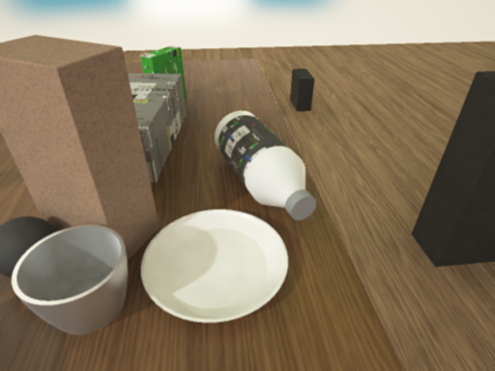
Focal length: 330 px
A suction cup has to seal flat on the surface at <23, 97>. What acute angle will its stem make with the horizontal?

0°

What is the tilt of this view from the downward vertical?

54°

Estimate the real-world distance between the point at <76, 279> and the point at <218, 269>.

12.9 cm

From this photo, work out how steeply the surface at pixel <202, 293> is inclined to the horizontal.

0°

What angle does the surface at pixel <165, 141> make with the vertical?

0°

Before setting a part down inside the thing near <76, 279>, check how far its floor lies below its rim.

5.3 cm

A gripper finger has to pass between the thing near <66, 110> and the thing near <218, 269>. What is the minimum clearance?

1.4 cm

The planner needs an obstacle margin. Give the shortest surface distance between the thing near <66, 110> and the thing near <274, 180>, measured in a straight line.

10.4 cm

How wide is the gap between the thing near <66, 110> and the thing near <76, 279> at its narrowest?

0.4 cm

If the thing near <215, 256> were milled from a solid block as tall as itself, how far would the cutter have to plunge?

1.1 cm

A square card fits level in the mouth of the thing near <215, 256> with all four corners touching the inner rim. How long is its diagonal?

13.3 cm

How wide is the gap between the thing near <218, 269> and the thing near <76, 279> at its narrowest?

1.3 cm

